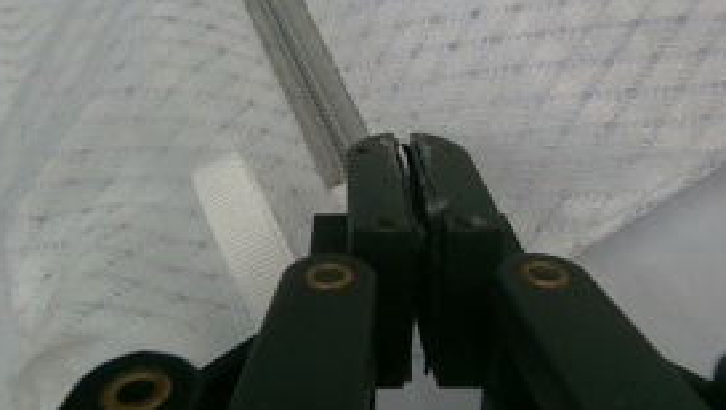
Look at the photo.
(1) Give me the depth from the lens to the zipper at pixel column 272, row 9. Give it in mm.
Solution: ~130mm
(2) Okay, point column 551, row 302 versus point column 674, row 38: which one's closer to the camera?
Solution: Point column 551, row 302
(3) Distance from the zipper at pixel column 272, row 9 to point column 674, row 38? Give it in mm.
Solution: ~85mm
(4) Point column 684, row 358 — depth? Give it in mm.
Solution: ~94mm
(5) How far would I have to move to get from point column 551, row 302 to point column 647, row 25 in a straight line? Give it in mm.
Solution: ~76mm
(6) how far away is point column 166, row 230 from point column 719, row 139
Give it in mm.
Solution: ~101mm
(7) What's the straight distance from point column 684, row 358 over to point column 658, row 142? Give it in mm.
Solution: ~38mm
